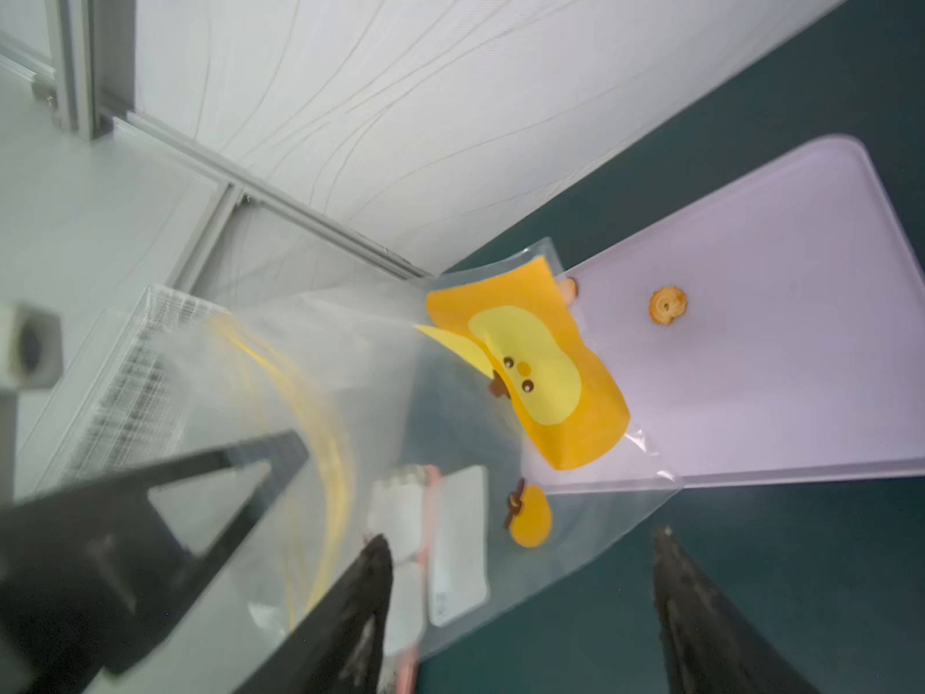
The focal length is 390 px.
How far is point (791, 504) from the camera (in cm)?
28.1
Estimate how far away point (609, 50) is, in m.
0.479
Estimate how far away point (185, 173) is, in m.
0.657
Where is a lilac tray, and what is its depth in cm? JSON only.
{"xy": [803, 379], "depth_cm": 29.9}
